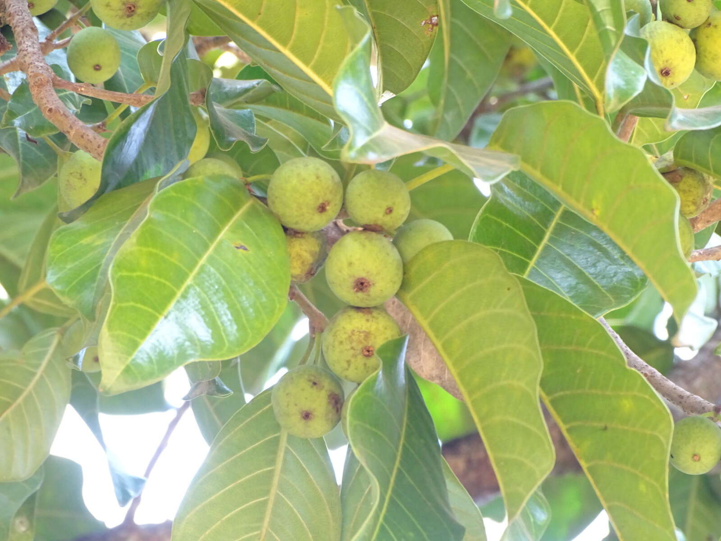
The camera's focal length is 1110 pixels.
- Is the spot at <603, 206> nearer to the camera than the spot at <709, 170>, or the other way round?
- The spot at <603, 206>.
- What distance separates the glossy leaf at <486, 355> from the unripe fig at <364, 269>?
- Approximately 5.6 centimeters.
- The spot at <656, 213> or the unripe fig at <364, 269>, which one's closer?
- The spot at <656, 213>.
